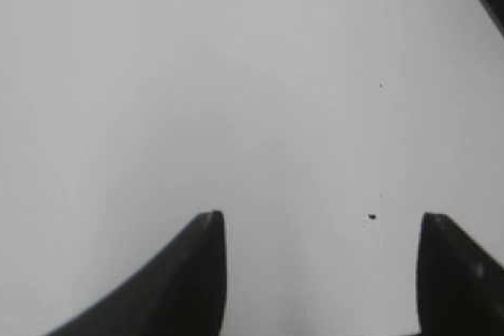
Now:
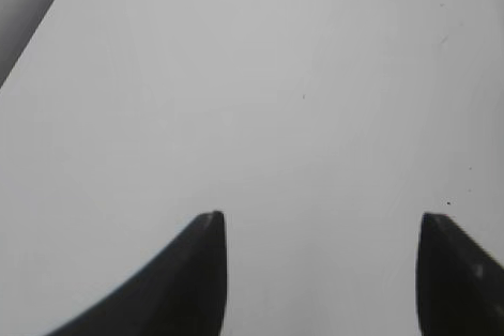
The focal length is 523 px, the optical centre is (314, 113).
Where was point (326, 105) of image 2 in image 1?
[234, 0]
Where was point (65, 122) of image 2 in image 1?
out of view
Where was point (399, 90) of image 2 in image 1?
out of view
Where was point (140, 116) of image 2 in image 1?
[9, 44]
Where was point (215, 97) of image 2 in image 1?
[98, 8]
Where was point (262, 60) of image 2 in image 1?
out of view
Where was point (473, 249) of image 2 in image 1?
on the gripper
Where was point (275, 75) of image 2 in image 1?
out of view
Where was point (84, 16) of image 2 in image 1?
out of view
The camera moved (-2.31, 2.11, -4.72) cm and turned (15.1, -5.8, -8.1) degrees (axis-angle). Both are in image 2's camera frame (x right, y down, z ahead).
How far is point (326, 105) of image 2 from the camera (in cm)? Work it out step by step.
In image 1: (234, 0)
Lens distortion: small
Corrected for the turn = (234, 0) rotated by (-15.1, 5.8, 8.1) degrees = (295, 134)
Parallax in x = 295 - 326 = -31 px
Pixels from centre = 295 - 314 = -19 px
Depth = (focal length * move right - pixels from centre * move ahead) / parallax = (523 * (-2.31) - (-19) * (-4.72)) / (-31) = (-1208.13 - 89.68) / (-31) = -1297.81 / (-31) = 41.9 cm
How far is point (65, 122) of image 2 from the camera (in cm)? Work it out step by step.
In image 1: out of view, so can't triangulate
Estimated depth: about 39.6 cm
